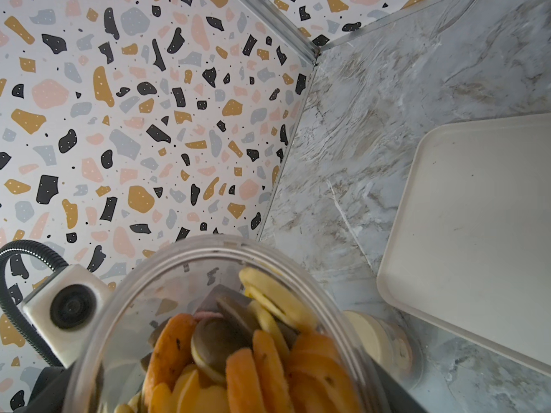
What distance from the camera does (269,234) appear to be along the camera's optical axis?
0.707 meters

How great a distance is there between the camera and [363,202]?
0.547m

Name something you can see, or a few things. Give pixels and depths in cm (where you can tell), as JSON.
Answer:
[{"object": "clear jar", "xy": [219, 267]}, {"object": "cookies", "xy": [219, 346], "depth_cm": 7.4}]

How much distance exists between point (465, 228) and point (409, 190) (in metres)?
0.091

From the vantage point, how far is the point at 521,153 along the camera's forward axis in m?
0.411

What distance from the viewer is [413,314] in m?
0.421

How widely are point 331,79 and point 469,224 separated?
1.480ft

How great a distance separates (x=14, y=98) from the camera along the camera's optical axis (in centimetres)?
44.5

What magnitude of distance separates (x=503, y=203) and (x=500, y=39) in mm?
241

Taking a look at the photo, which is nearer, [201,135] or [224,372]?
[224,372]

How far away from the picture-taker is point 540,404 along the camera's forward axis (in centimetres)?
33.4

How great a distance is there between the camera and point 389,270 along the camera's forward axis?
1.546ft

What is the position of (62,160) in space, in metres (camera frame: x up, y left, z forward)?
(0.087, 0.434, 0.502)

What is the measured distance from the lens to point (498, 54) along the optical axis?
0.474m

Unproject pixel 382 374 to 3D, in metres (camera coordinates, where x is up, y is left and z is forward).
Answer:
(-0.039, -0.025, 0.076)

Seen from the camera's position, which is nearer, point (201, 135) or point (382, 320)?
point (382, 320)

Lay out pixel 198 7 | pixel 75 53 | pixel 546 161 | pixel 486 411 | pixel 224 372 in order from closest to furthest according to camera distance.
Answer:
1. pixel 224 372
2. pixel 486 411
3. pixel 546 161
4. pixel 75 53
5. pixel 198 7

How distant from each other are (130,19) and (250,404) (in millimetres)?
708
